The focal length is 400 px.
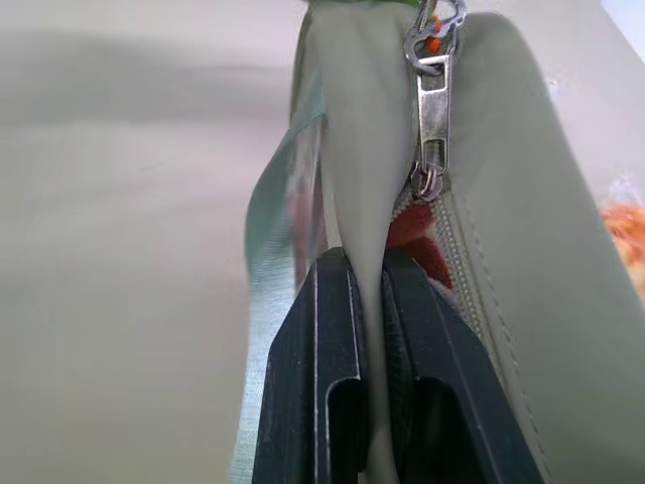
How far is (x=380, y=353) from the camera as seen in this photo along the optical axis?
69 millimetres

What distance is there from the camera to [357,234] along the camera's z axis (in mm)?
80

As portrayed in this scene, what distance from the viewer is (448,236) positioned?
0.095 metres

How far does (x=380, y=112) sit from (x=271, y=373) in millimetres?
61

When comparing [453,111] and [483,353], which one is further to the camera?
[453,111]

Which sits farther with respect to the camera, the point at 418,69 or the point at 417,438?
the point at 418,69

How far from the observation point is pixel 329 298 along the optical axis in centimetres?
6.9

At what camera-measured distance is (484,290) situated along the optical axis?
3.49 inches

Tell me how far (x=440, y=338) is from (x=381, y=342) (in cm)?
1.1

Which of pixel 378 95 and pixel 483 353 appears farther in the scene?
pixel 378 95

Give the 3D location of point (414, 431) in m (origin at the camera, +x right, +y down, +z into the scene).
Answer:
(0.015, 0.029, 0.060)

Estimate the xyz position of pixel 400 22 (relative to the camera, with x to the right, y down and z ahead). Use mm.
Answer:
(20, -53, 96)

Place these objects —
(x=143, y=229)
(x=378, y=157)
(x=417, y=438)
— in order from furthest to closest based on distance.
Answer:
(x=143, y=229) → (x=378, y=157) → (x=417, y=438)

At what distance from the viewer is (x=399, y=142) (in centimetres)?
9.0

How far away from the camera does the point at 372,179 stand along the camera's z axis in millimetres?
84

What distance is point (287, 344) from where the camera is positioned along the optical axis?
0.210ft

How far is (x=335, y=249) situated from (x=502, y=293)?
0.040 meters

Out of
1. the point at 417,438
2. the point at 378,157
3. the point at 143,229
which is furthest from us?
the point at 143,229

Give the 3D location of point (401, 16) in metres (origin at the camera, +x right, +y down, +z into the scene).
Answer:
(0.021, -0.055, 0.096)

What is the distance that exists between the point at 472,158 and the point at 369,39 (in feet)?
0.127

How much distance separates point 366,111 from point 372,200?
0.022 metres

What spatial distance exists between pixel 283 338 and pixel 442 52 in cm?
7.6

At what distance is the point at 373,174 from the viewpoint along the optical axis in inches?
3.31
